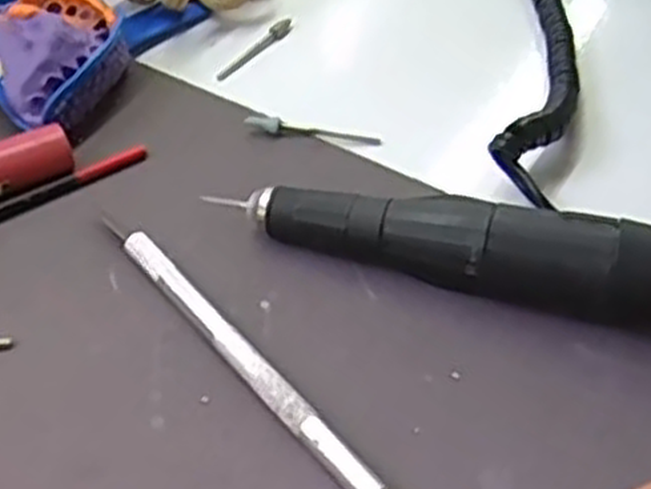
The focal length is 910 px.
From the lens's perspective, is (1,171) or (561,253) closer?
(561,253)

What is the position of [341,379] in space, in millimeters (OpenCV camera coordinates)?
(5, 38, 265)

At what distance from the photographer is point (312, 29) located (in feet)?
1.78

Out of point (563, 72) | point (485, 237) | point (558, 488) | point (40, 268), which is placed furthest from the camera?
point (563, 72)

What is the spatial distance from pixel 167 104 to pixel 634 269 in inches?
7.23

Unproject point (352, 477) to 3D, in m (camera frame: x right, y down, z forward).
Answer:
(0.007, 0.059, 0.237)

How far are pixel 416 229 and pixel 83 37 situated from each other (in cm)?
15.5

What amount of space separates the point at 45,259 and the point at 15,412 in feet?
0.18

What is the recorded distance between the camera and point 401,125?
0.57 metres

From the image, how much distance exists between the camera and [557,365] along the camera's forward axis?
0.27 meters

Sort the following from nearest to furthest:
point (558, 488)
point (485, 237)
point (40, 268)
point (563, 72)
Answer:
point (558, 488), point (485, 237), point (40, 268), point (563, 72)

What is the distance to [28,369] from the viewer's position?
27.0 centimetres

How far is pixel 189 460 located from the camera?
24.9cm

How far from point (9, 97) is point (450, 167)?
1.033 ft

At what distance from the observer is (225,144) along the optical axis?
1.077 feet

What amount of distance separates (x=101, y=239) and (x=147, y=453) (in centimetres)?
7.9

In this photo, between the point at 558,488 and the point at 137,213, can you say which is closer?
the point at 558,488

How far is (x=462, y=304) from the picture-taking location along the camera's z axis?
0.28m

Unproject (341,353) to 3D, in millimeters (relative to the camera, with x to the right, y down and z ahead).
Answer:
(5, 32, 271)

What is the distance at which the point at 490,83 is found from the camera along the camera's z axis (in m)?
0.52

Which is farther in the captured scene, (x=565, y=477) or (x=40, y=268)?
(x=40, y=268)

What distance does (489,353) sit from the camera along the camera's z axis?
270mm

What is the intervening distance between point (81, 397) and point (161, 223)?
6.4 cm
